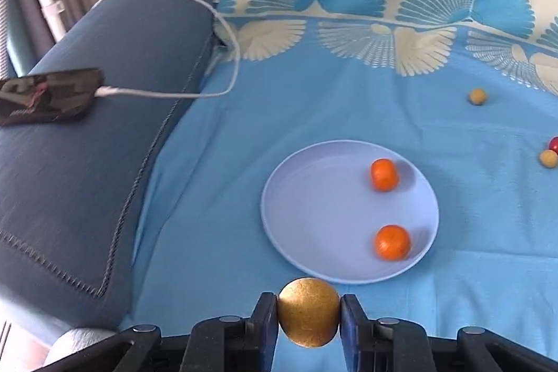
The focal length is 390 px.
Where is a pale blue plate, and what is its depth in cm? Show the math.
Pixel: (317, 220)
Opposite edges: (260, 212), (438, 212)
Size in the image = 438 − 260 = 178 px
True size ≈ 20.0 cm
Distance = focal length × true size / size in the image = 390 × 20.0 / 178 = 43.8 cm
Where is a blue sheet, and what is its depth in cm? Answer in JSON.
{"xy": [506, 256], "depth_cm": 41.5}
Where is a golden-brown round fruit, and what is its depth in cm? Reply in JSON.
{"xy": [308, 311], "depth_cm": 12.8}
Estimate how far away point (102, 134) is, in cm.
36.5
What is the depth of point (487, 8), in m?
0.628
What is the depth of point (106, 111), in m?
0.373
